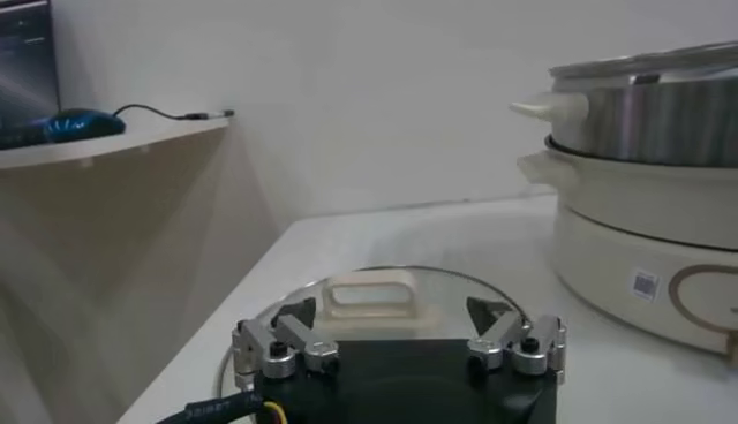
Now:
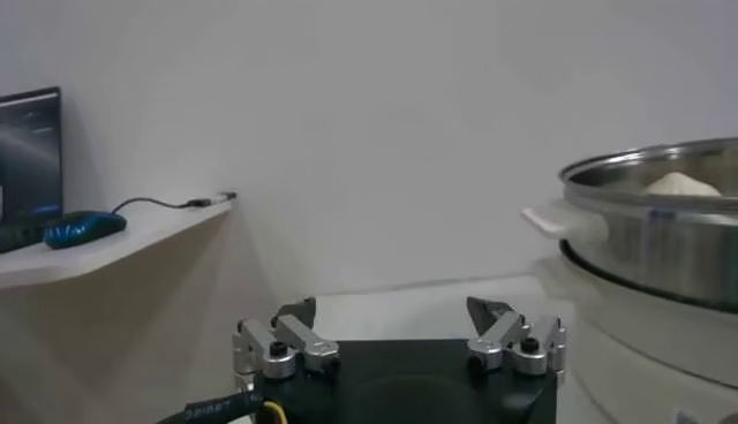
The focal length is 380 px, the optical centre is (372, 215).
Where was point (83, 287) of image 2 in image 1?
[86, 205]
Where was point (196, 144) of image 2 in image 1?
[192, 60]
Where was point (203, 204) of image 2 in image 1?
[200, 117]
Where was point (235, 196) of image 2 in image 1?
[233, 114]
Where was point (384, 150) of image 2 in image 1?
[381, 68]
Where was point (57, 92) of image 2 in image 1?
[47, 1]
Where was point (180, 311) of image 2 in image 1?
[180, 230]
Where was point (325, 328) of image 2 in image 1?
[320, 240]
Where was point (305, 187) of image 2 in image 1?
[301, 106]
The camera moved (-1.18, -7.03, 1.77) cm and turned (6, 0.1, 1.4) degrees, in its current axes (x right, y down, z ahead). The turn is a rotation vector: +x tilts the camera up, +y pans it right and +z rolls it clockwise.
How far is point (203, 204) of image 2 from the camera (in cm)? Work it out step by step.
Match in image 1: (200, 117)
Lens distortion: small
With the camera's turn undone = (200, 117) rotated by (-6, -0.1, -1.4) degrees = (201, 163)
Parallax in y = 163 - 204 = -41 px
Pixels from centre = 163 - 215 = -52 px
Depth = (focal length × move down - pixels from centre × move ahead) / parallax = (380 × (-7.03) - (-52) × 1.77) / (-41) = (-2671.4 - (-92.04)) / (-41) = -2579.36 / (-41) = 62.9 cm
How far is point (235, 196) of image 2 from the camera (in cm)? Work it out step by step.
Match in image 1: (233, 114)
Lens distortion: small
With the camera's turn undone = (233, 114) rotated by (-6, -0.1, -1.4) degrees = (233, 159)
Parallax in y = 159 - 196 = -37 px
Pixels from centre = 159 - 215 = -56 px
Depth = (focal length × move down - pixels from centre × move ahead) / parallax = (380 × (-7.03) - (-56) × 1.77) / (-37) = (-2671.4 - (-99.12)) / (-37) = -2572.28 / (-37) = 69.5 cm
